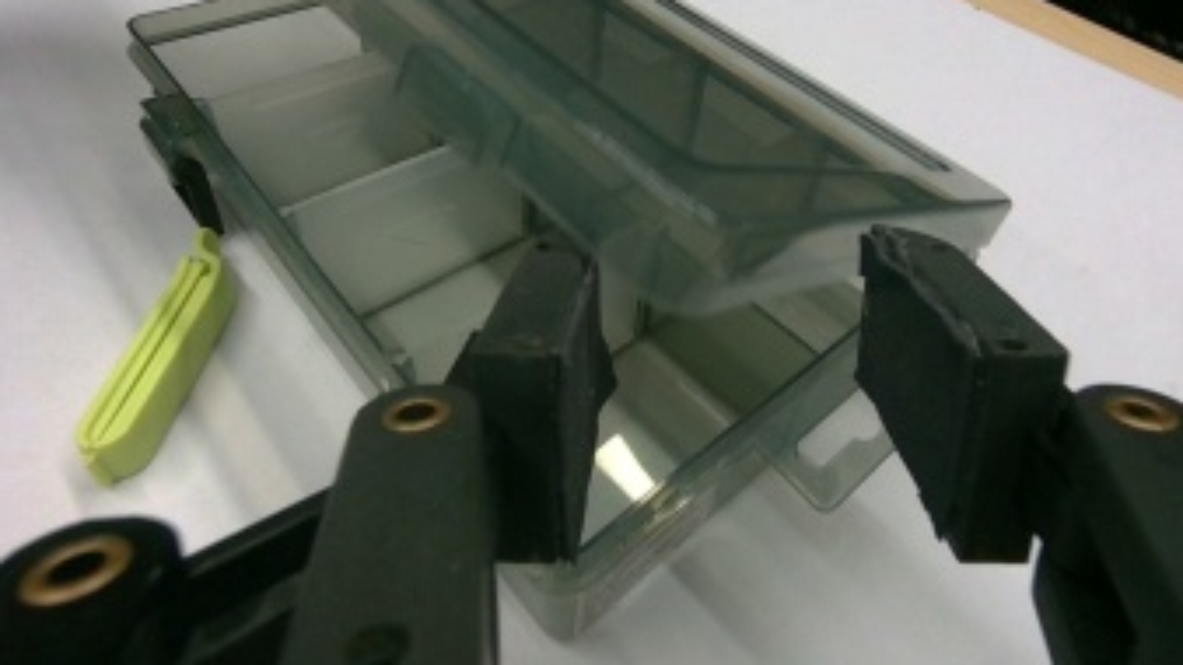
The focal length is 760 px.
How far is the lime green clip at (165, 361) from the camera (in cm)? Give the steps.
True size ≈ 5.3 cm
Endpoints: (94, 474), (225, 267)
Size in the image = √((225 − 94)² + (474 − 267)²) = 245 px
Depth = focal length × true size ÷ size in the image = 760 × 5.3 ÷ 245 = 16.4 cm
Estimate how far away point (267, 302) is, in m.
0.194
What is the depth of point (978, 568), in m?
0.164
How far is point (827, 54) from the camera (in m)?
0.324
